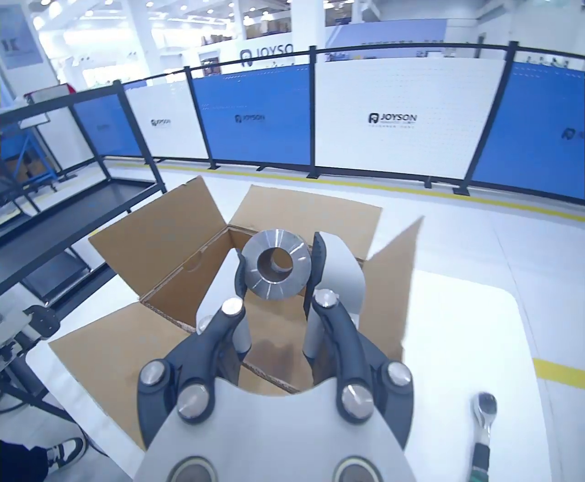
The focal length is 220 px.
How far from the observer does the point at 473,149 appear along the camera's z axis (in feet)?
5.721

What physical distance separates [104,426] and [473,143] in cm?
259.8

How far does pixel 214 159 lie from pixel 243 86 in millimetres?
1038

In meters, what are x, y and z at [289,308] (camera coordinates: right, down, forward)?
(0.018, 0.151, 0.505)

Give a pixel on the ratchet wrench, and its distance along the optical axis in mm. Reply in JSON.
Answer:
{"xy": [482, 425], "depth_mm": 302}

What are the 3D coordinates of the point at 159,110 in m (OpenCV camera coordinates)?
(-1.615, -1.768, 2.889)

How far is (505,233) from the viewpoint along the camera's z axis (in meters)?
1.515

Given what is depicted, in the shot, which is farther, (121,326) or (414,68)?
(414,68)

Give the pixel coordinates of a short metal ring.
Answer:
(274, 287)

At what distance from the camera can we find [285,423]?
6.2cm

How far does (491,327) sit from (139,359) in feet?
2.017

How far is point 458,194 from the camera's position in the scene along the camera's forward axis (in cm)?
194.8

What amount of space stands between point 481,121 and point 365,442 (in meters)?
2.429

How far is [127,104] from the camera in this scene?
0.728 meters

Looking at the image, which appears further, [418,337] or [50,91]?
[50,91]

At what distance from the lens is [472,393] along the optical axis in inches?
13.66

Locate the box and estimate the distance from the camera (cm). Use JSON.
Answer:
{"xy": [310, 215], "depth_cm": 45.8}

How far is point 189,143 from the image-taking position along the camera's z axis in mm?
2984

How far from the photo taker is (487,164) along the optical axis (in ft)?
5.767
